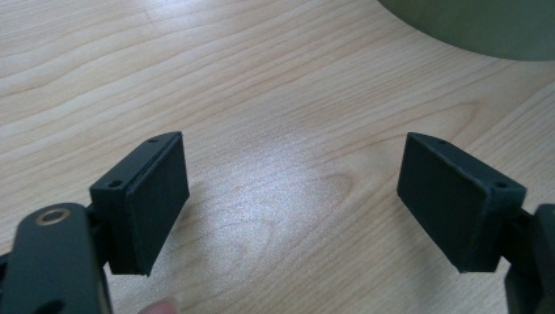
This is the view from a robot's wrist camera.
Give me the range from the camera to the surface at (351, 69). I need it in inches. The camera is 5.7 inches from the surface at (351, 69).
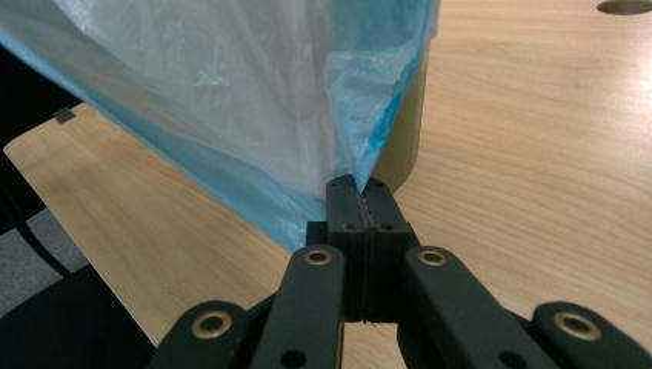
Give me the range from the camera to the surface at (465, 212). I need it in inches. The camera is 8.1 inches from the surface at (465, 212).
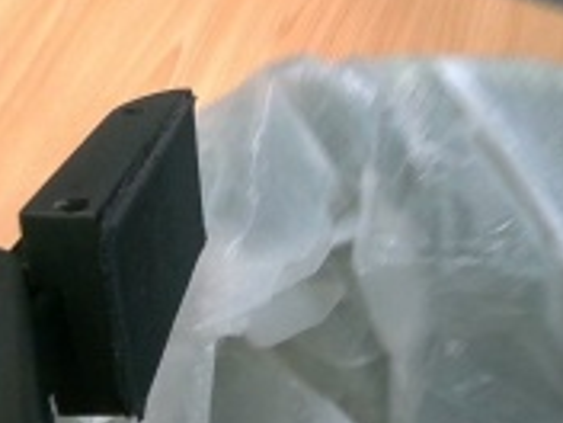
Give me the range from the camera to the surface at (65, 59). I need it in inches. The camera is 16.3 inches from the surface at (65, 59).
